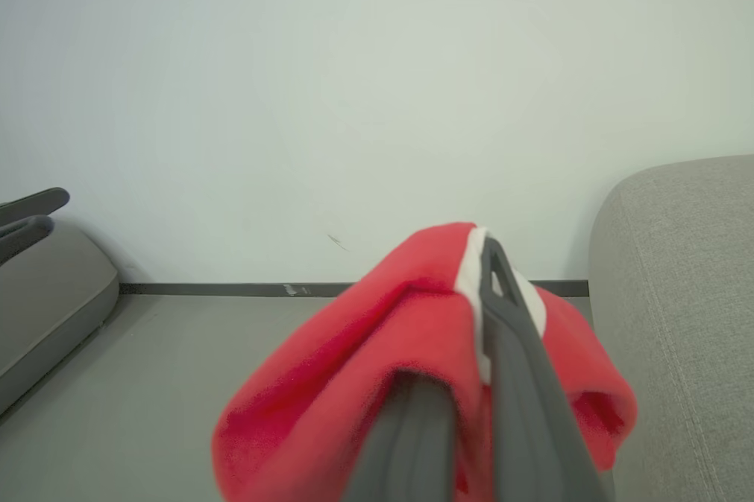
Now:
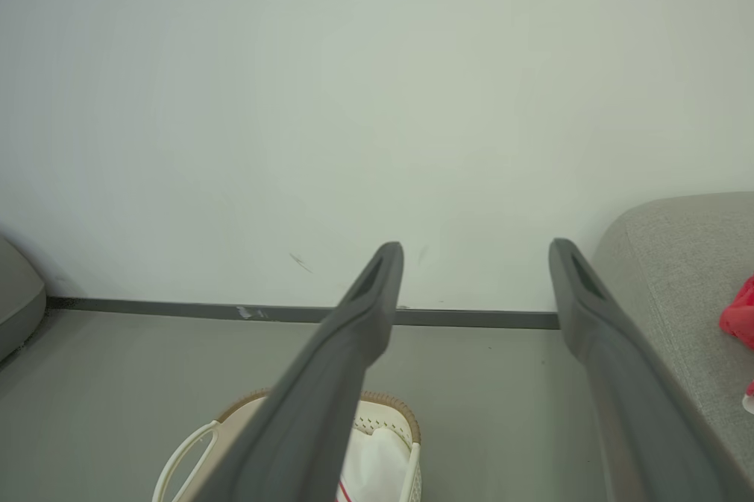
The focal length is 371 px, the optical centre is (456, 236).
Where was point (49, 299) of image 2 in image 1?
[121, 285]
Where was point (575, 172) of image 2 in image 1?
[578, 146]
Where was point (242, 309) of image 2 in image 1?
[288, 287]
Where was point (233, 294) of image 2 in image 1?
[279, 274]
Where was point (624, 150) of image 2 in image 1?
[621, 123]
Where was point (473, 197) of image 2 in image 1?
[487, 174]
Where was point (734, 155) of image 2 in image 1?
[725, 122]
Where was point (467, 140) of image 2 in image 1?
[479, 122]
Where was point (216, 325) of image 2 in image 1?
[266, 302]
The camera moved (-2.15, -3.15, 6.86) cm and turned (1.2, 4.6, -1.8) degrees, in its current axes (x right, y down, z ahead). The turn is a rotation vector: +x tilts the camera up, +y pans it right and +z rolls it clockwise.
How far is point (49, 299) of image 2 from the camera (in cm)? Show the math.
Match in image 1: (121, 285)
Lens distortion: too large to triangulate
Depth: about 96.0 cm
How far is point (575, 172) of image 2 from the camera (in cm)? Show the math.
Match in image 1: (578, 146)
Lens distortion: small
Corrected for the turn = (578, 146) rotated by (-1.2, -4.6, 1.8) degrees = (548, 159)
Disparity in x = 548 - 575 = -27 px
Pixels from centre = 548 - 456 = 92 px
Depth = (focal length * move right - pixels from centre * move ahead) / disparity = (371 * (-2.15) - 92 * 6.86) / (-27) = (-797.65 - 631.12) / (-27) = -1428.77 / (-27) = 52.9 cm
